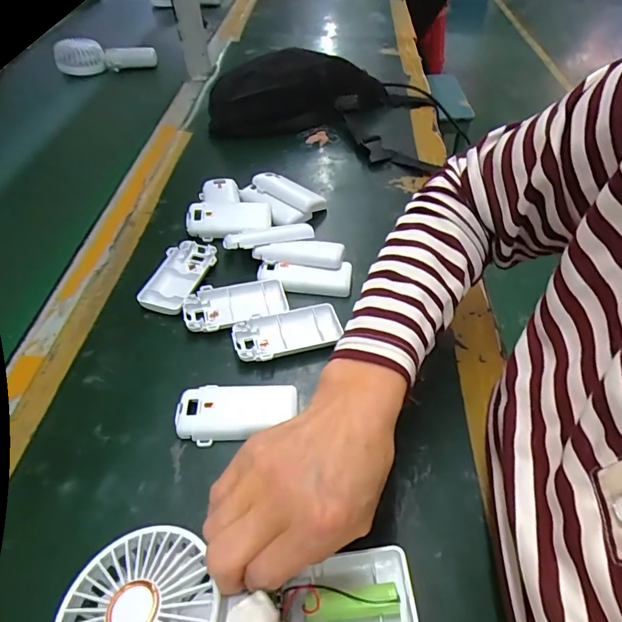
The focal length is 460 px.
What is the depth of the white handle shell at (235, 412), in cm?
35.9
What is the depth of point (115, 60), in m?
0.906
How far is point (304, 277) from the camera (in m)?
0.452
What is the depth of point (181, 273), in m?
0.456
